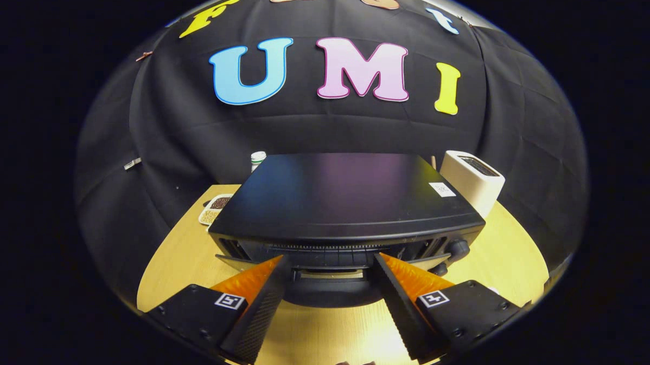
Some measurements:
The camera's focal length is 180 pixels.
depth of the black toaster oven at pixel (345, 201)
19.9cm

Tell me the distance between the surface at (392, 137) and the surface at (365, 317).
70.6cm

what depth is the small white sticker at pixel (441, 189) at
21.4cm

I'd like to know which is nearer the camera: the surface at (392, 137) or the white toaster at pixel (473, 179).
The white toaster at pixel (473, 179)

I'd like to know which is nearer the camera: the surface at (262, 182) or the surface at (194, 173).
The surface at (262, 182)

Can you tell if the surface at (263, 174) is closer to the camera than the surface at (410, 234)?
No

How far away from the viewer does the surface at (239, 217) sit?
17.7cm

